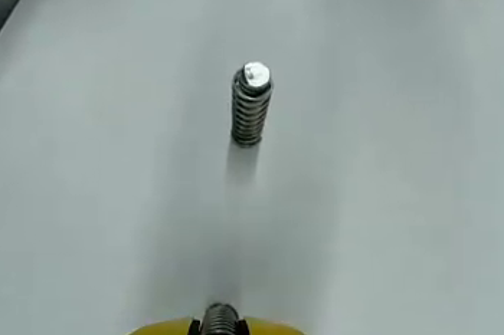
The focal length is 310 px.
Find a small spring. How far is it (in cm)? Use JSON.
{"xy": [252, 85], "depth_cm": 10.3}
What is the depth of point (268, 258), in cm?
14.5
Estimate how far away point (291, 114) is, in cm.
16.1
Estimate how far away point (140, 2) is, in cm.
18.7
